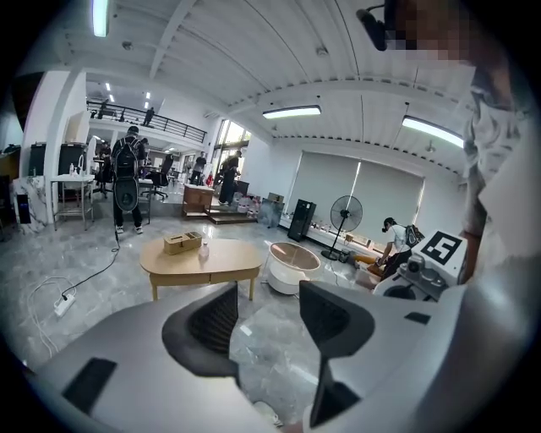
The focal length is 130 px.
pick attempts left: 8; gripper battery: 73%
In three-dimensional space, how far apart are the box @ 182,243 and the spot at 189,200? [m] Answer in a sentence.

The segment joining the box @ 182,243 and the spot at 189,200 has a length of 2.06 m.

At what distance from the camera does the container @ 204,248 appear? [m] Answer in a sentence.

Measured from the camera, the container @ 204,248 is 0.93 m away.

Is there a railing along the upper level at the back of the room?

Yes, a dark railing runs along the upper level.

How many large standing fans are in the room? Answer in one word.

One

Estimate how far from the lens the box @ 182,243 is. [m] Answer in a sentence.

In camera coordinates, the box @ 182,243 has a depth of 0.86 m.

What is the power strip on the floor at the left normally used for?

It is used to plug several electrical devices into one outlet.

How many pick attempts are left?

There are 8 pick attempts left.

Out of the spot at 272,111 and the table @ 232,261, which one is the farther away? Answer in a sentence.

Comparing how far the spot at 272,111 and the table @ 232,261 are from the camera, the farther is the spot at 272,111.

